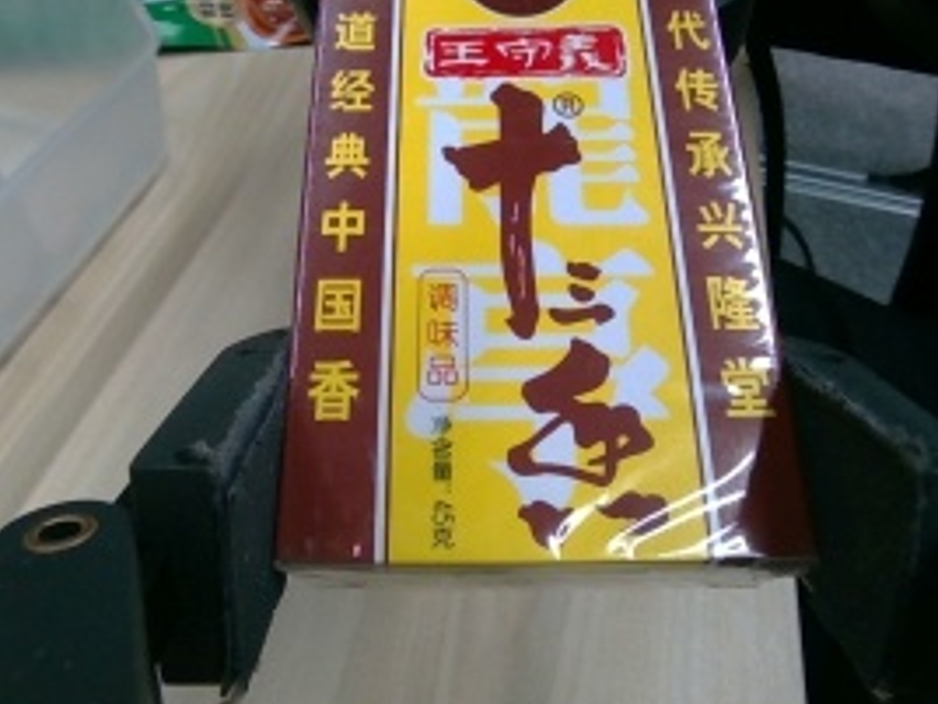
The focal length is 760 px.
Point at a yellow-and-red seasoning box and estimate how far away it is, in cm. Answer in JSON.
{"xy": [540, 422], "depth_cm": 7.8}
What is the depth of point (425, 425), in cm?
7.8
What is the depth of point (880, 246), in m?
1.232
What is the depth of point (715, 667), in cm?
17.9
